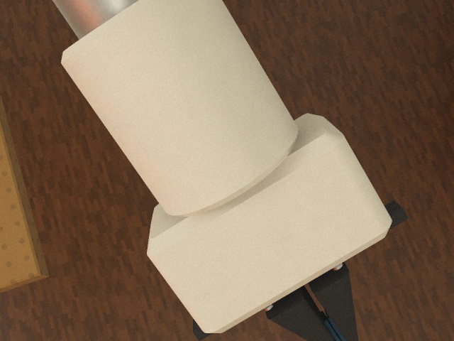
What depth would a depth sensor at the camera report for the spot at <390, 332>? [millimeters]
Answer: 1306 mm
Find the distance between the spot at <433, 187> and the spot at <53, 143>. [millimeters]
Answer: 887 mm
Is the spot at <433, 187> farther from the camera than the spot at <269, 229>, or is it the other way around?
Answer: The spot at <433, 187>
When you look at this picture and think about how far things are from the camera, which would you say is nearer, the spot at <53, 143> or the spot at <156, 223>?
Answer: The spot at <156, 223>
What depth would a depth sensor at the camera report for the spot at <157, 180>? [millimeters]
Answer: 232 mm
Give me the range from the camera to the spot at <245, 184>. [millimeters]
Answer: 224 mm
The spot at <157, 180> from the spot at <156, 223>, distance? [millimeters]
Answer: 31 mm
